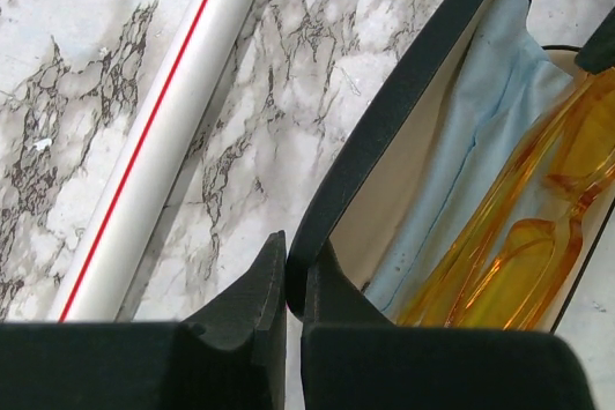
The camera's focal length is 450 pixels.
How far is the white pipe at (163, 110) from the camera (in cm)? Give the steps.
Real size ~ 2.3 cm
Edges: (145, 102), (197, 125)
Size in the image = sqrt((197 - 145)**2 + (125 - 102)**2) = 57 px
Distance from the camera = focal length * real size / size in the image = 450 * 2.3 / 57 = 18.2 cm
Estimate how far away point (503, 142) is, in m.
0.178
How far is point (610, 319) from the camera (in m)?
0.184
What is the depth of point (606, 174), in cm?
16.7
